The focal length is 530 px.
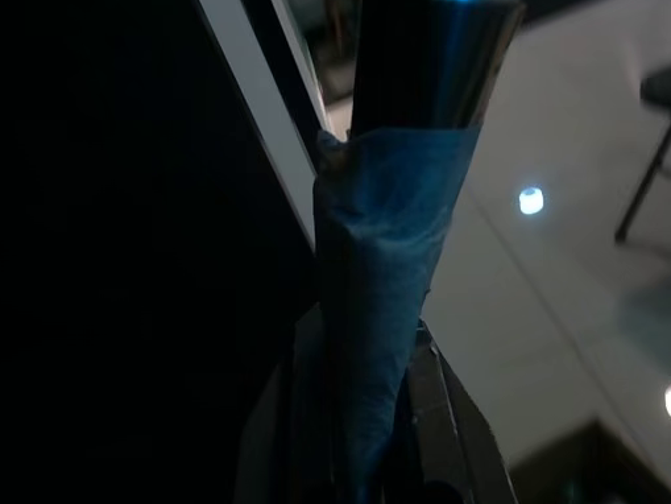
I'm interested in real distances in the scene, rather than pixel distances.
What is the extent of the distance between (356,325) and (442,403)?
0.060 feet

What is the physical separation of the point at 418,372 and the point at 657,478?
745 mm

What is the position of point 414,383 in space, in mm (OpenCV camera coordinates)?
(11, 18, 74)

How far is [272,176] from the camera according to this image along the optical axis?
0.54 m

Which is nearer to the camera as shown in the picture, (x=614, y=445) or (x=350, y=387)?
(x=350, y=387)

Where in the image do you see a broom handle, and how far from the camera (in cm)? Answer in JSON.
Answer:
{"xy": [406, 202], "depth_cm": 6.2}

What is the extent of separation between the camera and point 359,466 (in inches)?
2.75

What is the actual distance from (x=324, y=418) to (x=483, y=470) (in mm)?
21

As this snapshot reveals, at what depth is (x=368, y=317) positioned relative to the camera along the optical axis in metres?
0.06

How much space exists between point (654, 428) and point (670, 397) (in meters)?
0.06

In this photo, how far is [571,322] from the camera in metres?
1.06

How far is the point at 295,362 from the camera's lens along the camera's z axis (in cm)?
7.4

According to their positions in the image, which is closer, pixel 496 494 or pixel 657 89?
pixel 496 494

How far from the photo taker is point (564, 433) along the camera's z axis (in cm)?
74.5

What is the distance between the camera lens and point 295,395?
7.1cm

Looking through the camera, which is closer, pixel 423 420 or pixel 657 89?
pixel 423 420

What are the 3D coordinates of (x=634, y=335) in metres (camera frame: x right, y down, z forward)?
(0.556, 0.156, 0.993)

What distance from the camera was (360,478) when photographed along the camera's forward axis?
0.229ft
